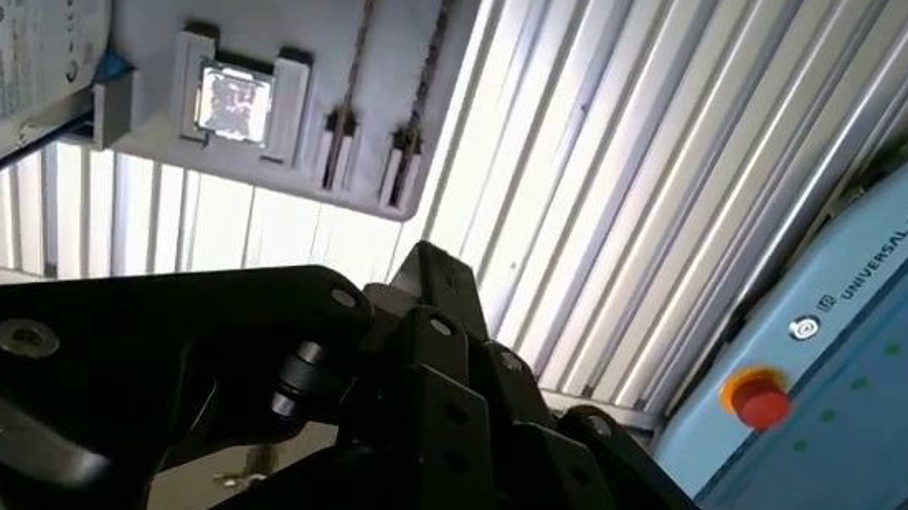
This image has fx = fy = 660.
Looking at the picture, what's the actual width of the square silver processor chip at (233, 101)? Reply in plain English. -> 0.036 meters, roughly.
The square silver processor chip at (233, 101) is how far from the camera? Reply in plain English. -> About 0.327 meters from the camera.
